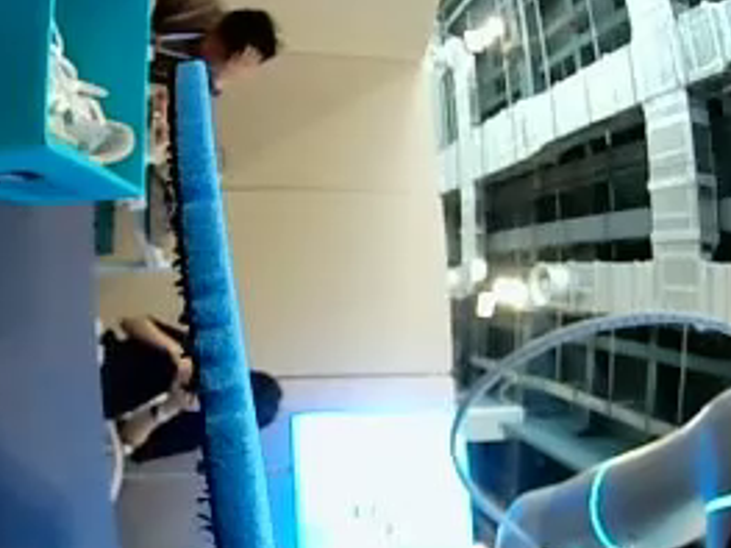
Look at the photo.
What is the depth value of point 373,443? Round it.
About 2.1 metres
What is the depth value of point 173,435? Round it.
About 1.9 metres
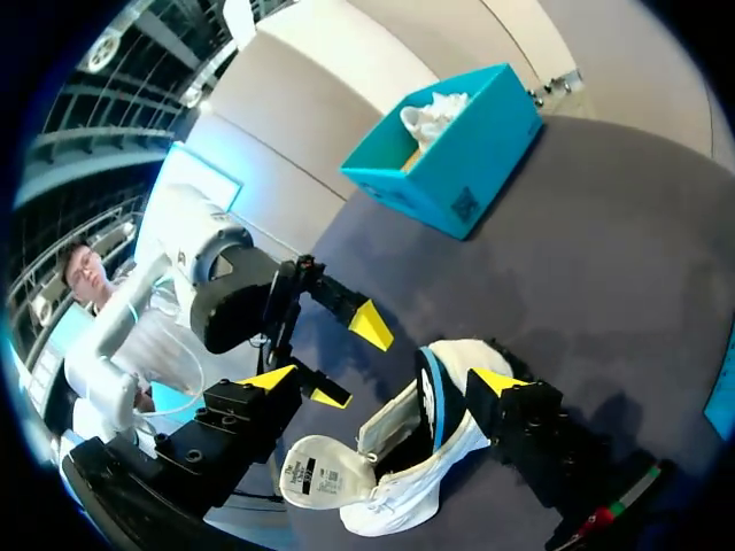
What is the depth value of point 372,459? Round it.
About 0.2 metres
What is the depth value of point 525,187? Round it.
About 0.3 metres
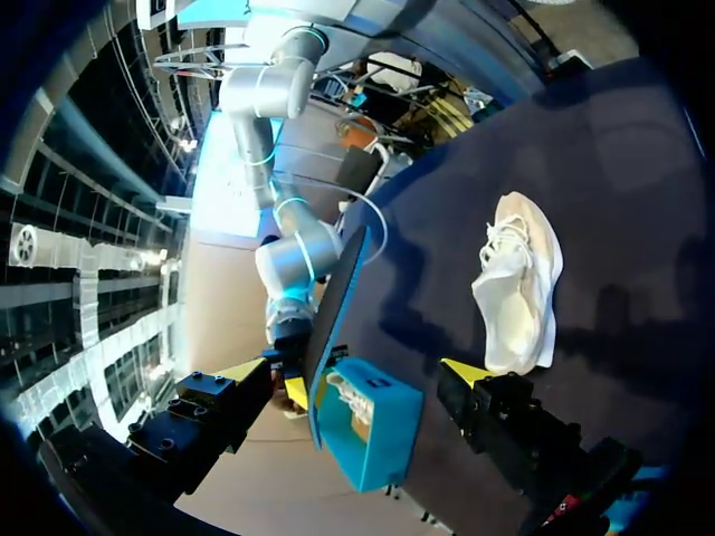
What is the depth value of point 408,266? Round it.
About 0.6 metres
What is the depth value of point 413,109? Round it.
About 2.0 metres
